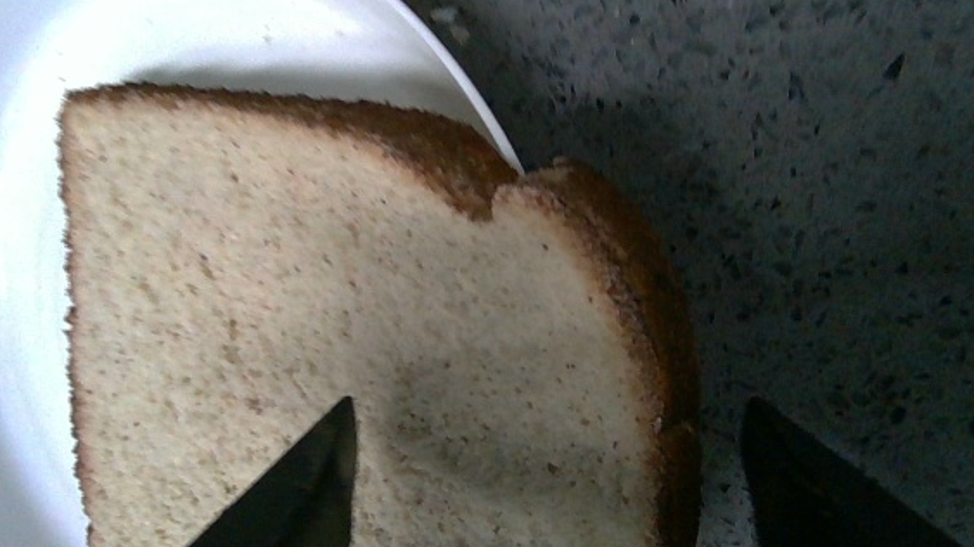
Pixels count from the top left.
The horizontal offset in the image from the tool tip to the bread located at 281,257 is 4.1 centimeters left.
The TCP, moving up or down in the tool frame to center on the bread located at 281,257, needs to go 1.2 centimeters up.
The gripper's remaining advance to be level with the bread located at 281,257 is 2.5 centimeters.
